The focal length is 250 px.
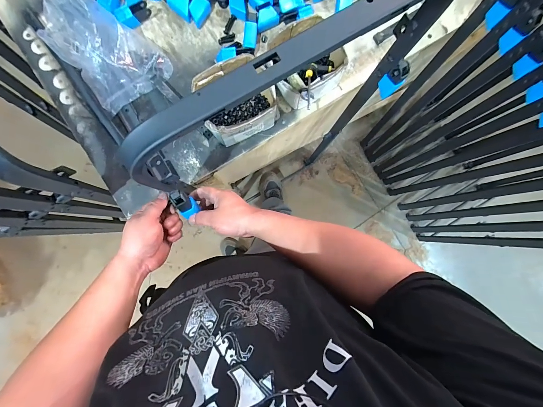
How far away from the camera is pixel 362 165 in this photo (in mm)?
1492

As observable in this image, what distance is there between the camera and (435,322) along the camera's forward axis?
237mm

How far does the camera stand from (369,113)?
57.49 inches

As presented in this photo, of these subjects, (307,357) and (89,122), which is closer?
(307,357)

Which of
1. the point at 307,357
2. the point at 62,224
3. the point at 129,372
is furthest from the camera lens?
the point at 62,224

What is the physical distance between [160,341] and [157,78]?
21.09 inches

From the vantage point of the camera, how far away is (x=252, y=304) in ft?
0.91

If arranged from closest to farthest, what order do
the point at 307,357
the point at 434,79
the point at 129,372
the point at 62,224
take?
the point at 307,357
the point at 129,372
the point at 62,224
the point at 434,79

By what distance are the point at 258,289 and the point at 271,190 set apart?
0.98 meters

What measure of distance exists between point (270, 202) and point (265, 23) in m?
0.77

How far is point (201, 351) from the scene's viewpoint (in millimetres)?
240

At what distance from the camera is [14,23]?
556 mm

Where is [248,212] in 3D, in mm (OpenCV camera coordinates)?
(-39, 16, 427)

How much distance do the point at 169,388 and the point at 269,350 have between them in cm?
9.5

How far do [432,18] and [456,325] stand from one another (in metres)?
0.43

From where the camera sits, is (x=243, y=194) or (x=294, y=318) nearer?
(x=294, y=318)

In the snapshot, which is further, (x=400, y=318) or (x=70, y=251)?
(x=70, y=251)

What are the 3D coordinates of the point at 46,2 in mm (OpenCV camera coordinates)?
(-424, -380, 475)

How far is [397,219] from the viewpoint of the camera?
1534 mm

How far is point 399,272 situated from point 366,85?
475 millimetres

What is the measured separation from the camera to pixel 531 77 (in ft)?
2.00

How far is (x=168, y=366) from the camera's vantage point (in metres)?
0.24

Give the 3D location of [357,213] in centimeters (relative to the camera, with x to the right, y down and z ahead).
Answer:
(50.4, 5.7, 148.0)
